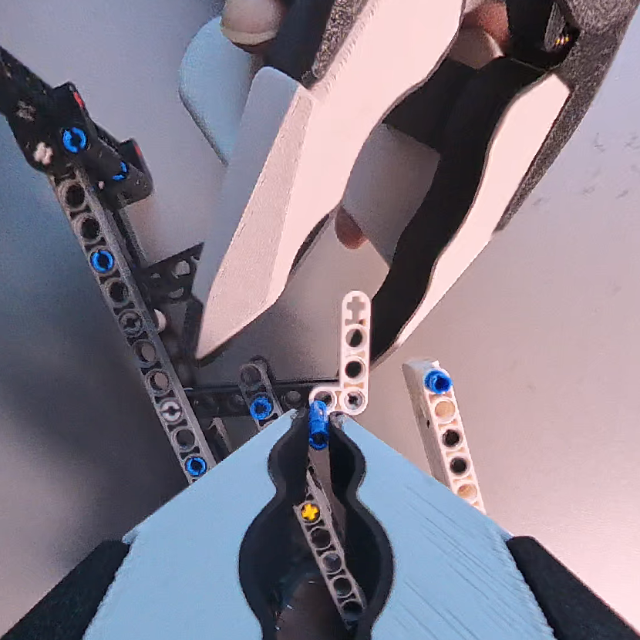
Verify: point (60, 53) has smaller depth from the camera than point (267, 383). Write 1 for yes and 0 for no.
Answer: 0
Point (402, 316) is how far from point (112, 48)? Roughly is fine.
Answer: 14 cm.
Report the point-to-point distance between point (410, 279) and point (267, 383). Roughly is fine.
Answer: 5 cm.
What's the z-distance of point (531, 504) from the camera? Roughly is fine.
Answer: 24 cm.
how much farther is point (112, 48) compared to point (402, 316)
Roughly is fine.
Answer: 5 cm.
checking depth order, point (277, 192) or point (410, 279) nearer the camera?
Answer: Point (277, 192).
